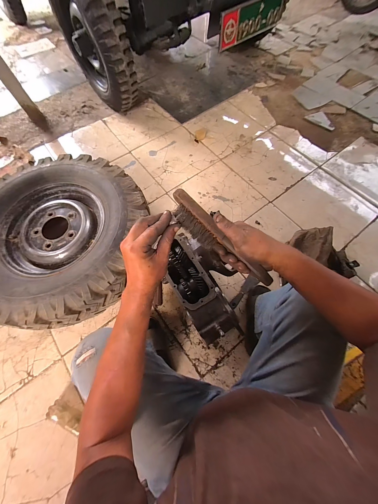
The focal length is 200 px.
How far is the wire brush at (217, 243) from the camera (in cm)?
34.8
